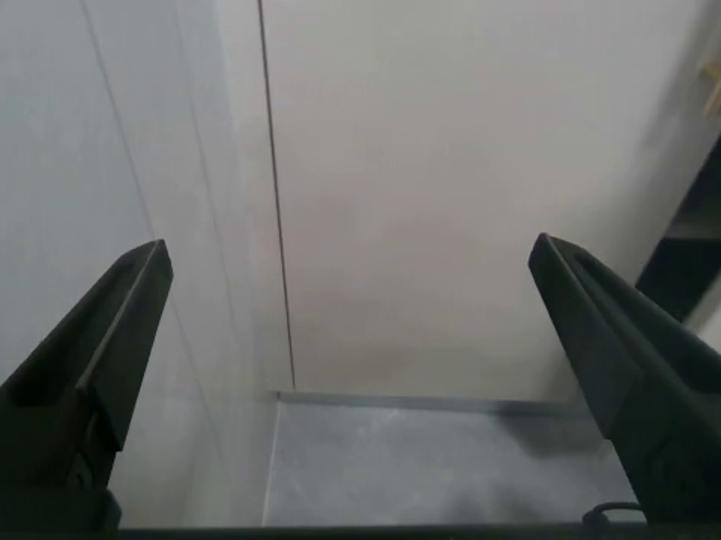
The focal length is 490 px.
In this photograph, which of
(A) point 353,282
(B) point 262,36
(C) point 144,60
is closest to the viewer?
(C) point 144,60

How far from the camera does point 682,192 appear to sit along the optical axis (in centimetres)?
59.0

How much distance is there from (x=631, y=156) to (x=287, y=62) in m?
0.381

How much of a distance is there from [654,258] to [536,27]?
34.9 cm

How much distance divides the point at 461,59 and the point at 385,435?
21.30 inches

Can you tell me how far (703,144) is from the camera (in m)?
0.550

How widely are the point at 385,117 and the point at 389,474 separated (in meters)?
0.507

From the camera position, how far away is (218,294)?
483 millimetres

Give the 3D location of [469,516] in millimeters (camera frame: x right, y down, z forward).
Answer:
(153, 351, 705)

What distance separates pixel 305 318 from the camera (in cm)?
70.4

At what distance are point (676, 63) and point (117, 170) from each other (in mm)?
508

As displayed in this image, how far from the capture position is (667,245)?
25.27 inches

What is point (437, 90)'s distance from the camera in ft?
1.630

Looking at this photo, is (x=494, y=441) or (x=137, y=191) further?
(x=494, y=441)

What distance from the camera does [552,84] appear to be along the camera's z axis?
0.500 metres

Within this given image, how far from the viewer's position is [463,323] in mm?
723

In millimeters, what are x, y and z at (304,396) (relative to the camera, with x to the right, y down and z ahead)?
(-95, 210, 807)

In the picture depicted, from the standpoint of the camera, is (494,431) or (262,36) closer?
(262,36)

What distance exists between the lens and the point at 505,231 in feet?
2.021

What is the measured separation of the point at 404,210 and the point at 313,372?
33.5 cm

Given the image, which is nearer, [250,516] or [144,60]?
[144,60]

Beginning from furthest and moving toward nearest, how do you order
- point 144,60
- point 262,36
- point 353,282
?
1. point 353,282
2. point 262,36
3. point 144,60

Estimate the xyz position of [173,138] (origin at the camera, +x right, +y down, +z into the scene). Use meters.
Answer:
(-0.139, -0.097, 0.354)
